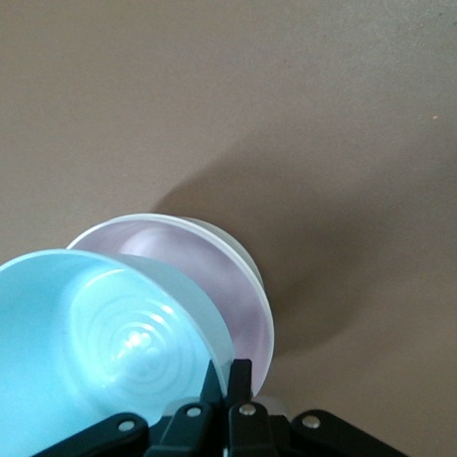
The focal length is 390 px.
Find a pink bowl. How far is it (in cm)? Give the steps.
Pixel: (219, 278)
Edge pixels: (118, 217), (273, 339)
Apparent size = √((273 - 118)² + (339 - 217)²) = 197 px
Real size ≈ 10.7 cm
Distance = focal length × real size / apparent size = 390 × 10.7 / 197 = 21.2 cm
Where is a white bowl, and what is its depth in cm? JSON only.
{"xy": [240, 248], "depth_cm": 21.1}
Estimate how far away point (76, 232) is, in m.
0.231
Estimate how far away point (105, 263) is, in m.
0.171
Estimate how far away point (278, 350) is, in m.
0.224
